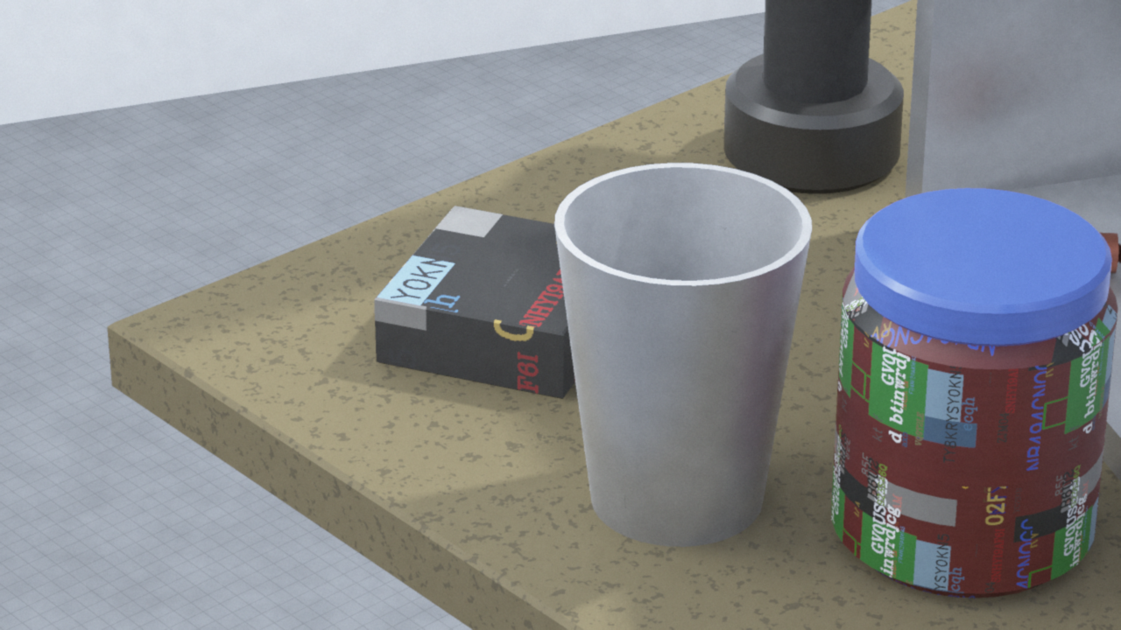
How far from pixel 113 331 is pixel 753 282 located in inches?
11.62

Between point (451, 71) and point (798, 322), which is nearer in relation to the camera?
point (798, 322)

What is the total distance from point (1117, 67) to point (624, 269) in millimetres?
264

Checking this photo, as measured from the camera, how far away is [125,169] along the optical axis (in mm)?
3342

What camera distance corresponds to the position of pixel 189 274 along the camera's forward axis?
3.15 meters

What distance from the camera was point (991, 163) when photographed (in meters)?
1.25

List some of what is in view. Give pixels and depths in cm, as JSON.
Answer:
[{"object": "box", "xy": [481, 305], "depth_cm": 115.5}, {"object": "jar", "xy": [973, 392], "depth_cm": 99.9}]

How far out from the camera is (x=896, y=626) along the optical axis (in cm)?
103.2

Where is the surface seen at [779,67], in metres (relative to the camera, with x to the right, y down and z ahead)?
(0.088, -0.099, 1.281)

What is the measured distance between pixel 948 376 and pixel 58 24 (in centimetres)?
250.8

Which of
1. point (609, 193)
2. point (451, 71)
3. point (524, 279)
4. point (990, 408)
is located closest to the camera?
point (990, 408)

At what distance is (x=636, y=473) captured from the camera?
105.7 cm

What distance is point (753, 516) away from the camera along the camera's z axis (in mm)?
1082

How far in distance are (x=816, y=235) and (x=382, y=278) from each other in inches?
6.80

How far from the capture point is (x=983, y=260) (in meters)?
1.01

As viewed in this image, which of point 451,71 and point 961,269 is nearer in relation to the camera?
point 961,269

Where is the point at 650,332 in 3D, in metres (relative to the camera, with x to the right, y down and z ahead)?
(0.029, 0.005, 1.019)

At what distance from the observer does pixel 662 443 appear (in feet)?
3.43
